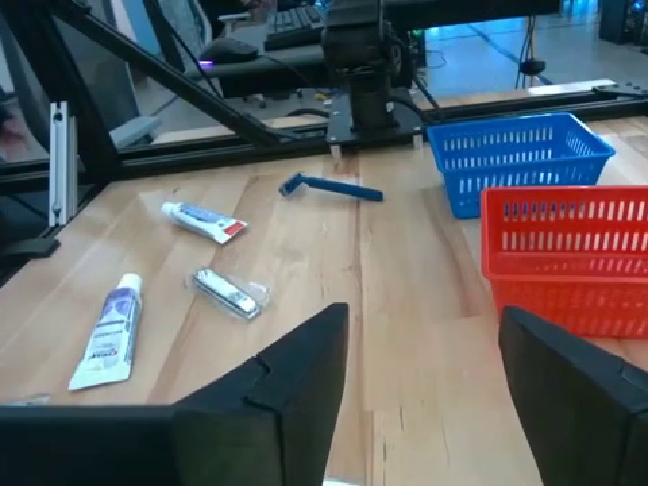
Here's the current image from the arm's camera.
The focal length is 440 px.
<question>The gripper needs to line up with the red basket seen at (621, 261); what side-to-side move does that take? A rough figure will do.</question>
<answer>17 cm right</answer>
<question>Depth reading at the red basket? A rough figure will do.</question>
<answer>about 34 cm</answer>
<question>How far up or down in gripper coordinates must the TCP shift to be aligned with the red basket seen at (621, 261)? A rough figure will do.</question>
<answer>7 cm down</answer>
